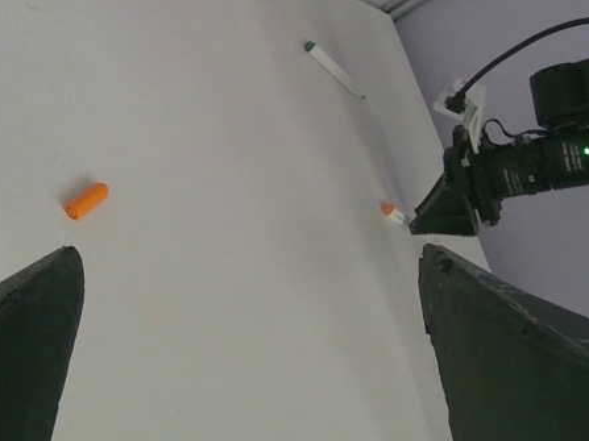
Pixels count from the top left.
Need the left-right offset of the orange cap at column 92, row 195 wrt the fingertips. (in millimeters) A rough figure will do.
left: 104mm
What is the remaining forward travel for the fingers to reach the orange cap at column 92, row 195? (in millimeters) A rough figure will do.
149mm
